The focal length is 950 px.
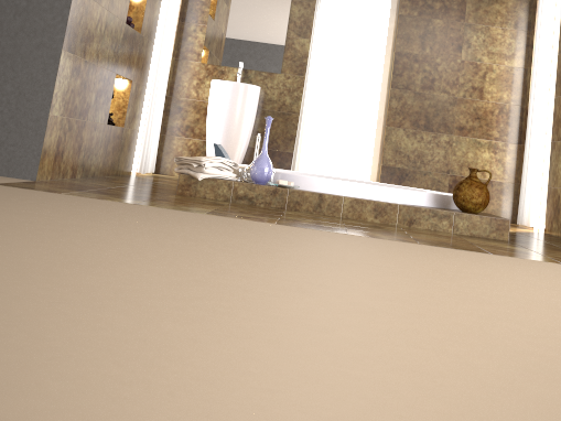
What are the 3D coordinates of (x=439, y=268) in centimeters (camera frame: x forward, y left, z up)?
(350, -56, -19)

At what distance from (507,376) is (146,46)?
6.28 meters

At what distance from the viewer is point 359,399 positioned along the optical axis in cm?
140

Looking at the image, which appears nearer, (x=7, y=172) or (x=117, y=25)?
(x=7, y=172)

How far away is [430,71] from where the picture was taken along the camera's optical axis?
9.02 meters

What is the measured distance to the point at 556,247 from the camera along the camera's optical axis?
591 cm

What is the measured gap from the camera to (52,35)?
5318 millimetres

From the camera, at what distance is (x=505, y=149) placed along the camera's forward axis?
9025 millimetres

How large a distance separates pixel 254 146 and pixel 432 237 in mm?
4123

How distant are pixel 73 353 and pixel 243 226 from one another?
2747mm

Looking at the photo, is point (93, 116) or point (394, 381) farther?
point (93, 116)

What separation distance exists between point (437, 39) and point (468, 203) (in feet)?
11.2

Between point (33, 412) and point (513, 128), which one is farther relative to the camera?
point (513, 128)

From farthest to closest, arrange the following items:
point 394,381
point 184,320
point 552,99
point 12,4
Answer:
point 552,99 > point 12,4 > point 184,320 > point 394,381

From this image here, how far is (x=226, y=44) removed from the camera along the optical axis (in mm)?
9083

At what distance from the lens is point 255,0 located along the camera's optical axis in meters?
9.05

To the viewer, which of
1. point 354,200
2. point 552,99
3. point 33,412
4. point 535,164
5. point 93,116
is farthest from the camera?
point 552,99

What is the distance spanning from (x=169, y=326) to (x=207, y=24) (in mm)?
7608

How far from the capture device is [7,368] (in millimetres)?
1306

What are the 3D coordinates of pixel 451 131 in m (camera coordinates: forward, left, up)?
(9.04, -1.60, 0.71)

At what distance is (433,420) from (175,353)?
40 centimetres

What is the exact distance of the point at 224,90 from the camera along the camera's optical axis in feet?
28.5

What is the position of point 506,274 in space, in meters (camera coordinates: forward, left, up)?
(3.61, -0.81, -0.22)
